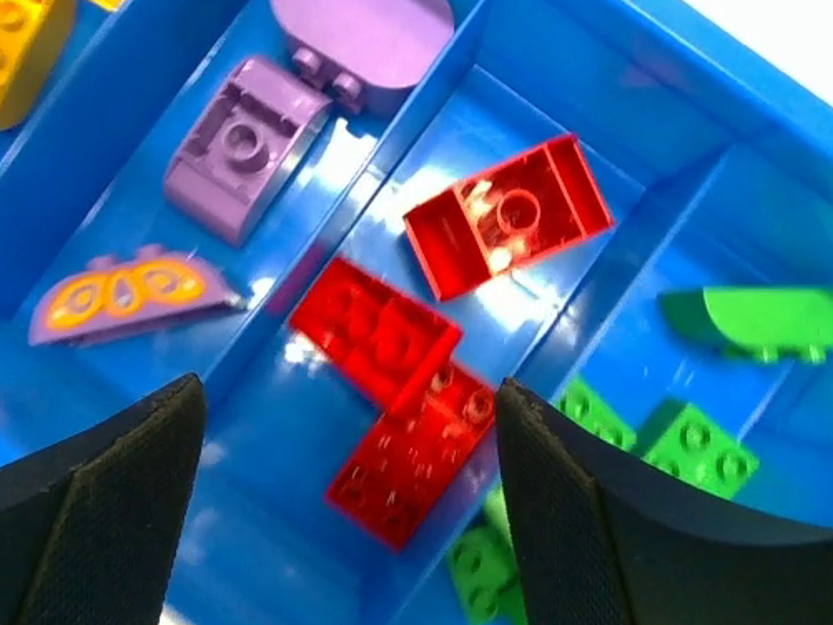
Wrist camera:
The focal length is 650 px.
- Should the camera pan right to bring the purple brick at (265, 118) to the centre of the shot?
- no
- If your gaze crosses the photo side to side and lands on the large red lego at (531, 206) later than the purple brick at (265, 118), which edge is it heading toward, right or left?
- right
